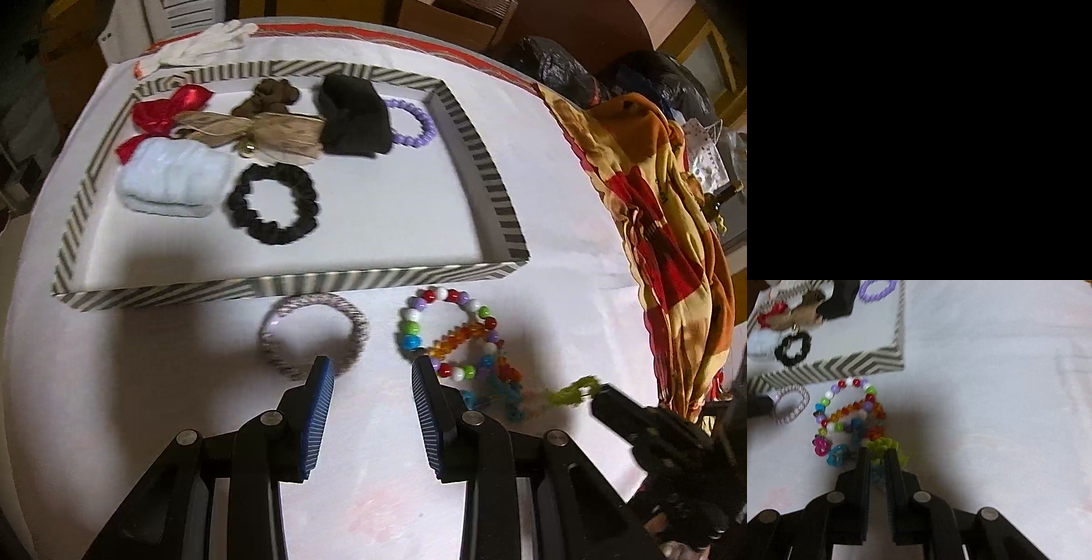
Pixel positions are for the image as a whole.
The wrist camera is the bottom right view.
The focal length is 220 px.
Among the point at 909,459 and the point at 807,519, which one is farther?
the point at 909,459

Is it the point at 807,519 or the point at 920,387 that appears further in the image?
the point at 920,387

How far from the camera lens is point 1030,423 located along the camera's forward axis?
16.9 cm

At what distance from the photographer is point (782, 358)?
0.258 meters

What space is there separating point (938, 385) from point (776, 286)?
598 millimetres

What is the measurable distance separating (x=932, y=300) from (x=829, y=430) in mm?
205

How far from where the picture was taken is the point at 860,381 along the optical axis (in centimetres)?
21.5

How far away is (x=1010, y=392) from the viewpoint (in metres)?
0.183

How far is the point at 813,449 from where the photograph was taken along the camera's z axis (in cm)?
20.0

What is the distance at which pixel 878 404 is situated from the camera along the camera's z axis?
0.199 meters

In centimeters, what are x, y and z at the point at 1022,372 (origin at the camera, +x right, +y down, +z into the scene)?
(10.0, -4.1, 18.8)

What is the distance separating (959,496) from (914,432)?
6.6 centimetres

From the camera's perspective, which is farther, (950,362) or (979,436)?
(950,362)

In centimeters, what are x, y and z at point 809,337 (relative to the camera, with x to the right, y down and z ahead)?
(-15.3, -11.6, 26.3)

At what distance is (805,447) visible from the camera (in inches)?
7.97

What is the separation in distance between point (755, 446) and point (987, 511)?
0.269 meters

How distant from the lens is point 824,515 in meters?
0.065
